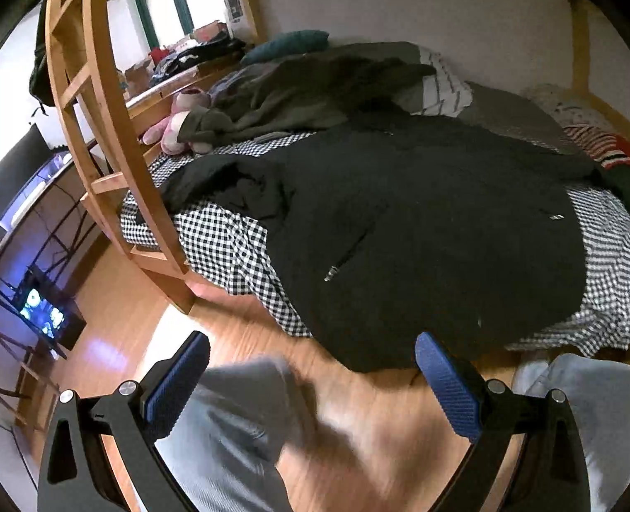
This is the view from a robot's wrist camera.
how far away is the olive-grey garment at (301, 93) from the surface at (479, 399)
79.9 cm
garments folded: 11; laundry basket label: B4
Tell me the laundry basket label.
The laundry basket label is B4.
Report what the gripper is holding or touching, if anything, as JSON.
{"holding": null, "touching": null}
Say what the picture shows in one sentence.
The picture shows an open gripper facing a messy bed with dark clothes piled on checkered bedding, beside a wooden ladder.
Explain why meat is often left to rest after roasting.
Resting lets the juices settle back through the meat, so less runs out when it is carved.
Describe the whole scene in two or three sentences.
A bed with black-and-white checkered bedding is covered with dark clothes, including a large black garment that hangs over its edge. A wooden ladder stands at the left end of the bed, near a pink plush toy, with a desk and a lit-up device further left. Below, a person's legs in light blue trousers are visible on a wooden floor, with two black gripper jaws with blue pads in front.
